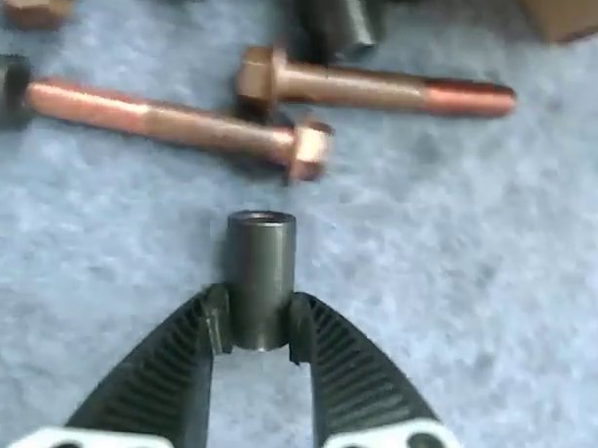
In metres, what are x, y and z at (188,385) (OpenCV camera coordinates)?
(-0.022, 0.032, 0.089)

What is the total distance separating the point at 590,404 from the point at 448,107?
11.2 centimetres

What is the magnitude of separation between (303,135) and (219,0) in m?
0.040

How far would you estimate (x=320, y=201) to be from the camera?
12.2cm

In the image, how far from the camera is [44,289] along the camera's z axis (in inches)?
4.54

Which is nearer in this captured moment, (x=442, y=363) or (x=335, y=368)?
(x=335, y=368)

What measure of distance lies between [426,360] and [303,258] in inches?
1.97

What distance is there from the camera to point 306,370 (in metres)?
0.131

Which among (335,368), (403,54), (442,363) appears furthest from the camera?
(442,363)

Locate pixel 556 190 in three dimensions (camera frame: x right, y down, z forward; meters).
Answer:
(0.075, -0.010, 0.131)

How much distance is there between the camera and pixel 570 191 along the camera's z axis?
13.2cm

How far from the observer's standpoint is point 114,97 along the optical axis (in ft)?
0.330

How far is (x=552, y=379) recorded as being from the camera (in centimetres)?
14.4

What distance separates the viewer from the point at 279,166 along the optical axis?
11.8 centimetres

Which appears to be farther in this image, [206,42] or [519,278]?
[519,278]

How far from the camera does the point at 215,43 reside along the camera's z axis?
0.109m

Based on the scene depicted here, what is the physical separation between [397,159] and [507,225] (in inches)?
1.55

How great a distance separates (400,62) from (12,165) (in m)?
0.101

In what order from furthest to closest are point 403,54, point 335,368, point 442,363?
point 442,363
point 403,54
point 335,368

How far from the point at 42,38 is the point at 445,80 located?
0.319ft

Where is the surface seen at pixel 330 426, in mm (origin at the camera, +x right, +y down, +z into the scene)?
(6, 36, 80)

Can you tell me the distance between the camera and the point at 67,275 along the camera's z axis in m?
0.116

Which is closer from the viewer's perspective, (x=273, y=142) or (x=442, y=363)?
(x=273, y=142)
